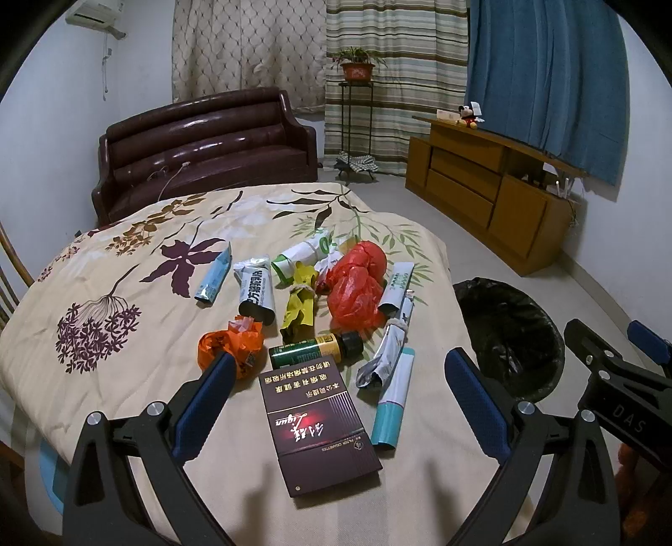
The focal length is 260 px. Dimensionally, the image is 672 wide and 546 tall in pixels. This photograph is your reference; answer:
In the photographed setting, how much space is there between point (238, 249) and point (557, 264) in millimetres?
1941

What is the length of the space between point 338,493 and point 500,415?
11.5 centimetres

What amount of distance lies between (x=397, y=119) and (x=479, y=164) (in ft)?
3.82

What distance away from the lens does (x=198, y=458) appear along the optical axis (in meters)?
0.13

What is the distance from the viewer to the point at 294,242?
0.33 metres

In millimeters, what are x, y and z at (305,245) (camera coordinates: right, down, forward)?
(-37, -40, 277)

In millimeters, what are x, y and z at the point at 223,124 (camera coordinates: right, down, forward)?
(-1072, -1452, 1881)

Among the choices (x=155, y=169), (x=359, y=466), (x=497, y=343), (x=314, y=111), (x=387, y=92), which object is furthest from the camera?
(x=314, y=111)

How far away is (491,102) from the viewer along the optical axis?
140.4 cm

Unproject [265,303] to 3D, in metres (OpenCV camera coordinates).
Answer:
(-0.062, 0.018, 0.208)

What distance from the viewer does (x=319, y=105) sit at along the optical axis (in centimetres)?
222.3

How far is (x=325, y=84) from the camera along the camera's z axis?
2.08 meters

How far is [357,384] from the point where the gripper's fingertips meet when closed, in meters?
0.06

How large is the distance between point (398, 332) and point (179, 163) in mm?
2327

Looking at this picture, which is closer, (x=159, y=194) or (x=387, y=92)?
(x=159, y=194)

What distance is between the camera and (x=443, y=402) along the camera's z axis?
0.16 metres

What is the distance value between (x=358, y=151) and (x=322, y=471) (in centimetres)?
254.7

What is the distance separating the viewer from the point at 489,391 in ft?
0.24

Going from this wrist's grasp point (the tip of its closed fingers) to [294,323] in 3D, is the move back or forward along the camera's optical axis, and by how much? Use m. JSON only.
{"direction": "forward", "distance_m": 0.068}

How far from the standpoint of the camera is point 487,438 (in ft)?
0.21

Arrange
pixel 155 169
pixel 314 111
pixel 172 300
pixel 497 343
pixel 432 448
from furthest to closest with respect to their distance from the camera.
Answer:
1. pixel 314 111
2. pixel 155 169
3. pixel 497 343
4. pixel 172 300
5. pixel 432 448

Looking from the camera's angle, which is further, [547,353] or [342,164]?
[342,164]

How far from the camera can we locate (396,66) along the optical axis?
171.9 centimetres

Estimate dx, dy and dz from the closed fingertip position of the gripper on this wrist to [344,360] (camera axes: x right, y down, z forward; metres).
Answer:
(0.004, 0.026, 0.065)

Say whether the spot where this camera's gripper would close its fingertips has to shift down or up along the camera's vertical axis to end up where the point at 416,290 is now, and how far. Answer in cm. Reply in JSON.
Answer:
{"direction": "up", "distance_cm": 2.6}

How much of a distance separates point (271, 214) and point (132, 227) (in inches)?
12.07
